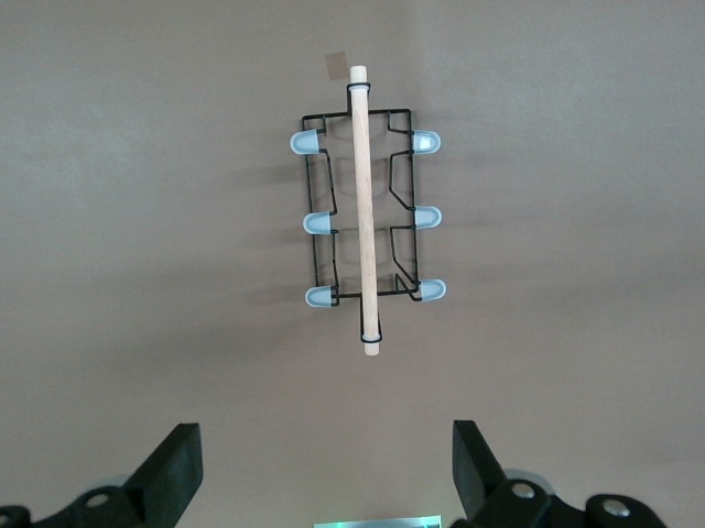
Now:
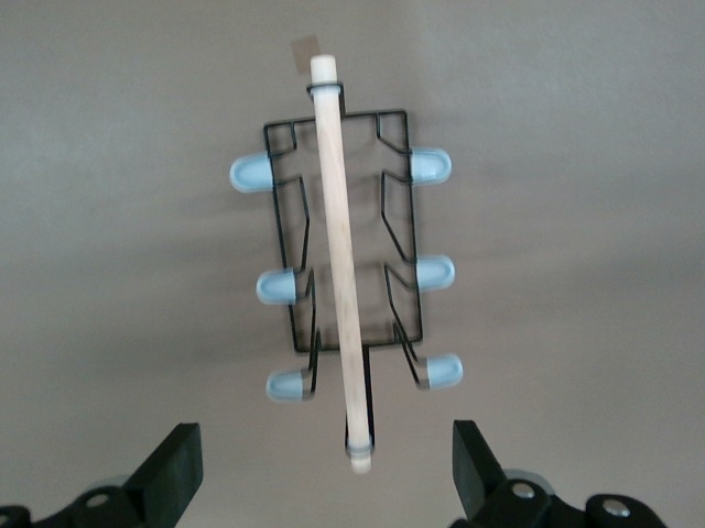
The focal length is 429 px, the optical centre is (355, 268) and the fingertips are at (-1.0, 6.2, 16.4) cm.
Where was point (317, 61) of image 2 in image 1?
[354, 68]
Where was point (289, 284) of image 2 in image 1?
[326, 221]
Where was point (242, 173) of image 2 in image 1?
[298, 143]
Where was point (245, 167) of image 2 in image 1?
[300, 139]
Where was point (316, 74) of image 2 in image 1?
[353, 77]
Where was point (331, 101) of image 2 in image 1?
[363, 94]
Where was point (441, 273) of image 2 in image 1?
[432, 217]
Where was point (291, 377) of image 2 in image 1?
[323, 290]
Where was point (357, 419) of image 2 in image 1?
[370, 318]
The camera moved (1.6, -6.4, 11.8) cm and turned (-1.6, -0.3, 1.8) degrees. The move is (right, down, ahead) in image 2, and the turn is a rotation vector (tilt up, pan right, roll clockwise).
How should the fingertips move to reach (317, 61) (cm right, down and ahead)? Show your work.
In image 1: (354, 68)
Lens distortion: small
Without the rotation = (354, 68) rotated by (1.6, 0.3, -1.8) degrees = (350, 53)
Disparity in x = 350 − 317 = 33 px
Pixels from centre = 350 − 355 = -5 px
Depth = (focal length × move right − pixels from centre × move ahead) / disparity = (429 × 1.6 − (-5) × 11.8) / 33 = (686.4 − (-59)) / 33 = 745.4 / 33 = 22.6 cm
Right of the camera ≈ -2.0 cm
Down from the camera ≈ -11.1 cm
Offset = (right, down, depth) − fingertips = (-2.0, -11.1, 22.6) − (-1.0, 6.2, 16.4) = (-1.0, -17.3, 6.2) cm
If I closed now, would that point be between the fingertips? no
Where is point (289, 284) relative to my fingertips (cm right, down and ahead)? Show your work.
In image 1: (326, 221)
Lens distortion: small
Without the rotation = (326, 221) rotated by (1.6, 0.3, -1.8) degrees = (327, 210)
Disparity in y = 210 − 284 = -74 px
Pixels from centre = 210 − 268 = -58 px
Depth = (focal length × move down − pixels from centre × move ahead) / disparity = (429 × (-6.4) − (-58) × 11.8) / (-74) = (-2745.6 − (-684.4)) / (-74) = -2061.2 / (-74) = 27.9 cm
Right of the camera = (x − centre x) × depth / focal length = (289 − 355) × 27.9 / 429 = -4.3 cm
Down from the camera = (y − centre y) × depth / focal length = (284 − 268) × 27.9 / 429 = 1.0 cm
Offset = (right, down, depth) − fingertips = (-4.3, 1.0, 27.9) − (-1.0, 6.2, 16.4) = (-3.3, -5.2, 11.5) cm
If I closed now, would that point be between the fingertips? no
